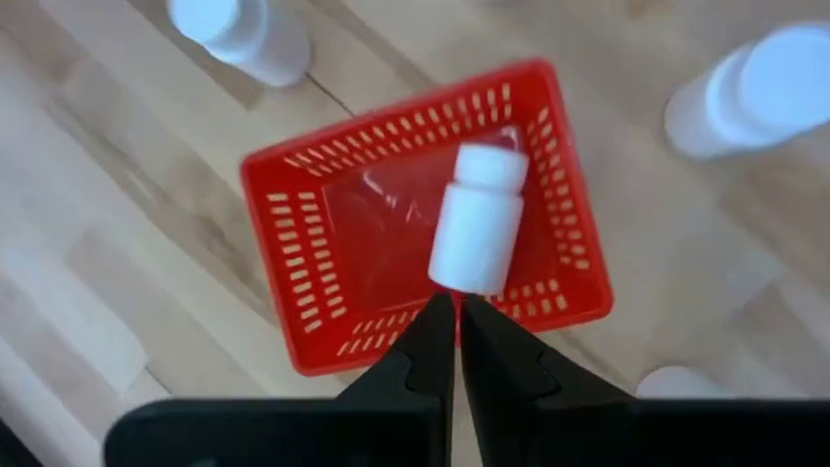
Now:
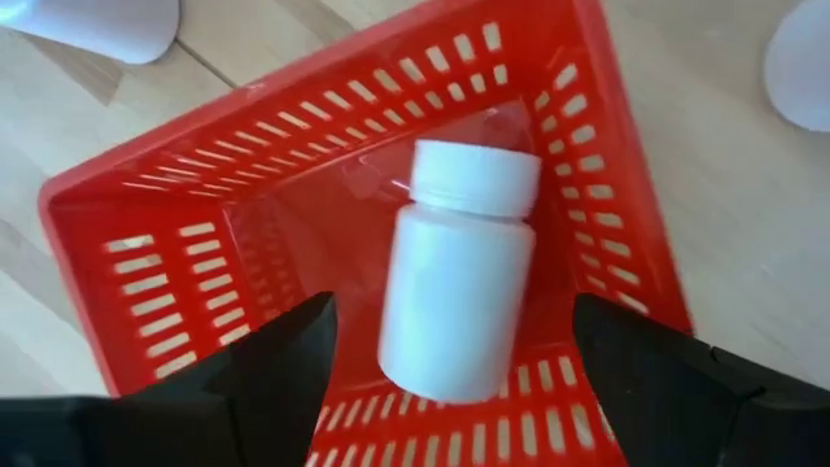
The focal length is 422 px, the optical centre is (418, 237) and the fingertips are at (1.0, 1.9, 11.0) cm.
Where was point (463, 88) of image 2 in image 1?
[485, 117]
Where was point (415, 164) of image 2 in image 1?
[458, 157]
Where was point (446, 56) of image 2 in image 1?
[481, 99]
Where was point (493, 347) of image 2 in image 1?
[498, 262]
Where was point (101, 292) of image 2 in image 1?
[267, 222]
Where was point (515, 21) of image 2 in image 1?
[524, 84]
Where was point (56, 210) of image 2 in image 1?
[249, 171]
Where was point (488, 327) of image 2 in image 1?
[496, 250]
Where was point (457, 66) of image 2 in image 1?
[485, 105]
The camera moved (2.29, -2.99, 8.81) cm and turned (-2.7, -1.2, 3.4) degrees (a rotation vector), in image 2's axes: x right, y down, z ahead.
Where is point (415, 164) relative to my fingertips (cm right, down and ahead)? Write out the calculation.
Same point in image 1: (458, 157)
Lens distortion: small
Without the rotation = (458, 157) rotated by (2.7, 1.2, -3.4) degrees = (462, 133)
Disparity in x = 462 − 415 = 47 px
Pixels from centre = 462 − 418 = 44 px
Depth = (focal length × move right − pixels from centre × move ahead) ÷ disparity = (422 × 2.29 − 44 × 8.81) ÷ 47 = (966.38 − 387.64) ÷ 47 = 578.74 ÷ 47 = 12.3 cm
Right of the camera = (x − centre x) × depth ÷ focal length = (415 − 418) × 12.3 ÷ 422 = -0.1 cm
Down from the camera = (y − centre y) × depth ÷ focal length = (164 − 237) × 12.3 ÷ 422 = -2.1 cm
Offset = (right, down, depth) − fingertips = (-0.1, -2.1, 12.3) − (1.0, 1.9, 11.0) = (-1.1, -4.0, 1.3) cm
Is that point where the fingertips would close? no
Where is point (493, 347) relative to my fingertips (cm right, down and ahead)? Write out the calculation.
Same point in image 1: (498, 262)
Lens distortion: small
Without the rotation = (498, 262) rotated by (2.7, 1.2, -3.4) degrees = (508, 237)
Disparity in y = 237 − 347 = -110 px
Pixels from centre = 237 − 237 = 0 px
Depth = (focal length × move down − pixels from centre × move ahead) ÷ disparity = (422 × (-2.99) − 0 × 8.81) ÷ (-110) = (-1261.78 − 0) ÷ (-110) = -1261.78 ÷ (-110) = 11.5 cm
Right of the camera = (x − centre x) × depth ÷ focal length = (493 − 418) × 11.5 ÷ 422 = 2.0 cm
Down from the camera = (y − centre y) × depth ÷ focal length = (347 − 237) × 11.5 ÷ 422 = 3.0 cm
Offset = (right, down, depth) − fingertips = (2.0, 3.0, 11.5) − (1.0, 1.9, 11.0) = (1.0, 1.1, 0.5) cm
Is that point where the fingertips would close? maybe
